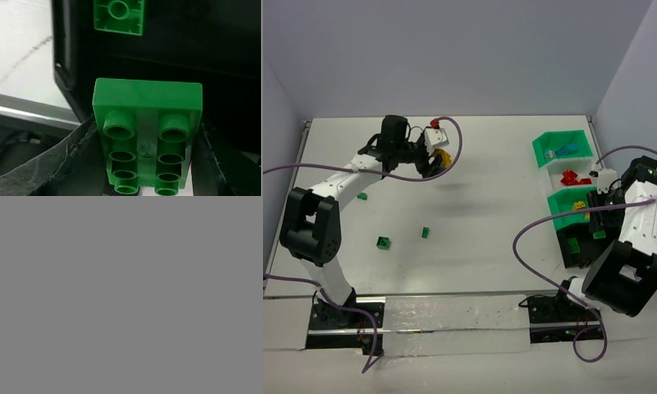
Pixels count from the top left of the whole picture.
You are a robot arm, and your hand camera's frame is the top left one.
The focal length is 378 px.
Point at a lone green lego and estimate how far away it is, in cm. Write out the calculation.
Location: (118, 1)
Opposite edges: (93, 0), (144, 3)
Apparent size = sqrt((144 - 93)^2 + (3 - 0)^2) = 51 px
Real size ≈ 3.2 cm
Depth = focal length * real size / apparent size = 378 * 3.2 / 51 = 23.7 cm
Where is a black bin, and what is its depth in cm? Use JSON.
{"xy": [260, 57], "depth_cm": 27.0}
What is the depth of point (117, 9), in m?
0.238
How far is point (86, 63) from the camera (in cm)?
25.6
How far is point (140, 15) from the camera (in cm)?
23.4
